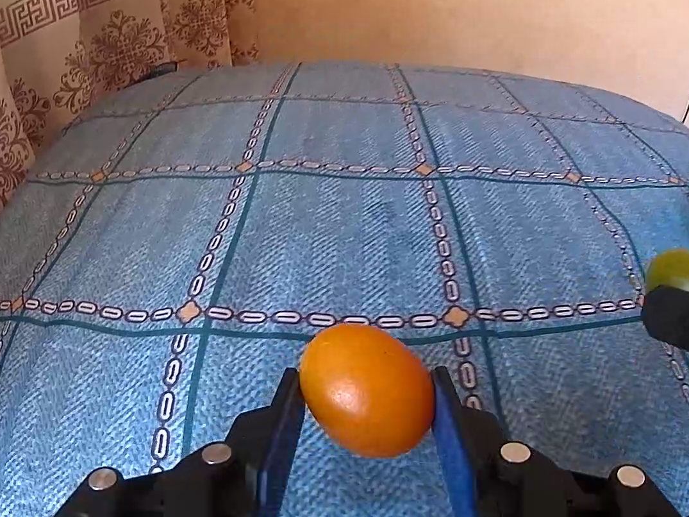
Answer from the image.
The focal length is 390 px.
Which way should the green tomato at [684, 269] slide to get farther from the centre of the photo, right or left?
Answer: right
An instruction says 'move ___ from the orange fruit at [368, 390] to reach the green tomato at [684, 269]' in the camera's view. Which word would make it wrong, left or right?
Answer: left
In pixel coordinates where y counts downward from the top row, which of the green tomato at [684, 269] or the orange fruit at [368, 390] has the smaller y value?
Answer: the green tomato
